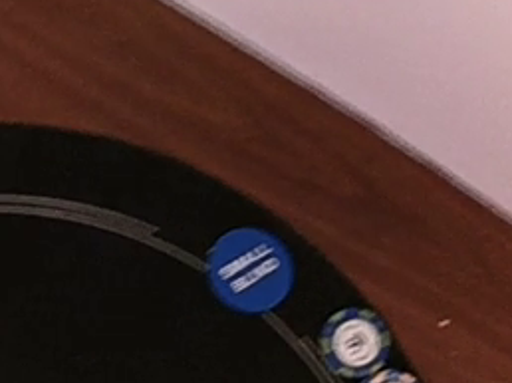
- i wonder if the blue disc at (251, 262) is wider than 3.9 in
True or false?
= False
